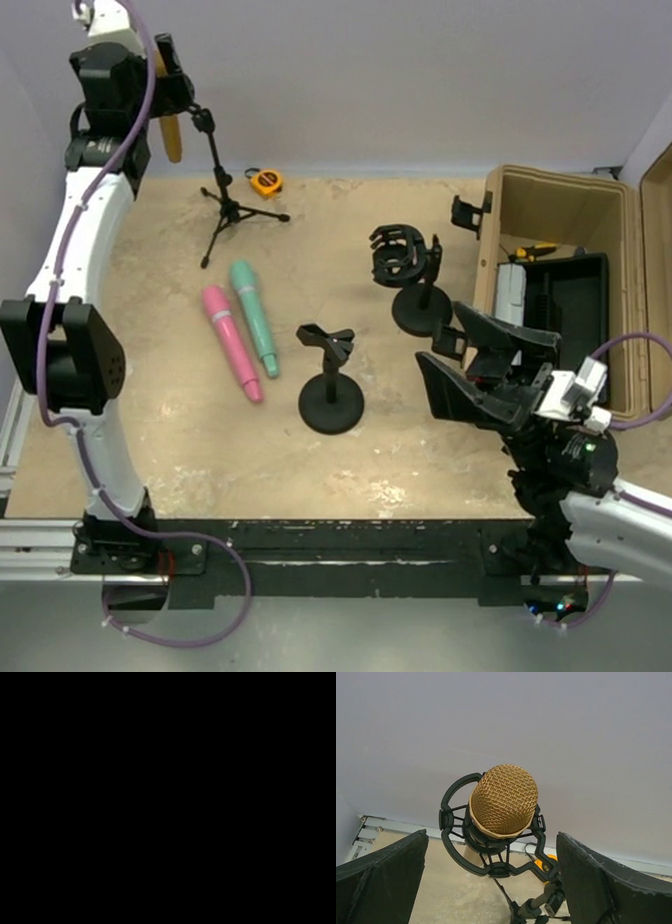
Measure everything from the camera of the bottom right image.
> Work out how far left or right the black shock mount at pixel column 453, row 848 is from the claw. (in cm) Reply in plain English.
Should be 3.3 cm to the left.
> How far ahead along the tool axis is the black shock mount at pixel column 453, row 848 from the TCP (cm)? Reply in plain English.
Still 1.3 cm.
